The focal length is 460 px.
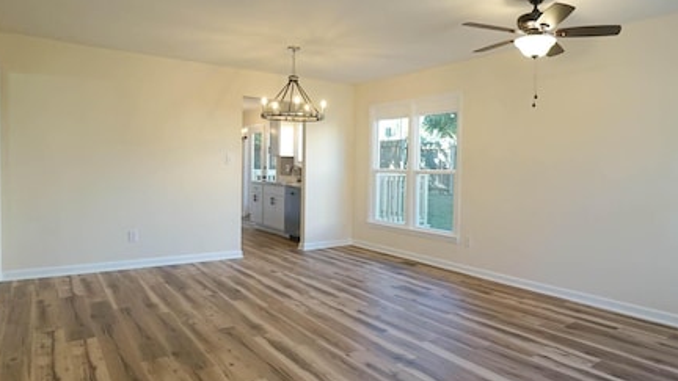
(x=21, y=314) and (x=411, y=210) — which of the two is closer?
(x=21, y=314)

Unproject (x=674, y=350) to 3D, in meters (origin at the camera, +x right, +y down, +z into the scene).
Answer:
(2.31, 1.11, 2.96)

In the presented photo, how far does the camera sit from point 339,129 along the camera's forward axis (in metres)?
7.03

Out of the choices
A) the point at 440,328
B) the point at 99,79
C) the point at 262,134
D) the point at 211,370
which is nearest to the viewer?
the point at 211,370

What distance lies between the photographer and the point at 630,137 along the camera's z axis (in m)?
3.67

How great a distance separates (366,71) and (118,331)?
4040mm

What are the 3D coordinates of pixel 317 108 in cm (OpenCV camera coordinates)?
(-27, -118, 670)

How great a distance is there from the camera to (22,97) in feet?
16.6

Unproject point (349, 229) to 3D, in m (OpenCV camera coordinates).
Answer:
(0.19, 0.60, 7.18)

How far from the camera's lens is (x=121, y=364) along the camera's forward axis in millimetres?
3019

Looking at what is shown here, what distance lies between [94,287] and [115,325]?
4.16 ft

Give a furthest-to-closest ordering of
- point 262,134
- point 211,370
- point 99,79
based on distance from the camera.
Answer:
1. point 262,134
2. point 99,79
3. point 211,370

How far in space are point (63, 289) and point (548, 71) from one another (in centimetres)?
511

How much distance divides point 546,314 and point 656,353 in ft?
3.01

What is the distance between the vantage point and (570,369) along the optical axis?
2.72m

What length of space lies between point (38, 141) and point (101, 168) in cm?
61

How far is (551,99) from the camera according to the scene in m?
4.27

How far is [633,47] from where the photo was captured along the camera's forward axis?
3.61m

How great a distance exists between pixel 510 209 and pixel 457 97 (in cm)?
149

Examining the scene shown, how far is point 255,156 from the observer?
1007 centimetres

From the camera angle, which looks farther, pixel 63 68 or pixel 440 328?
pixel 63 68

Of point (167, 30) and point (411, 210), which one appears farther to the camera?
point (411, 210)

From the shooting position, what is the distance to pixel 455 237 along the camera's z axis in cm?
538
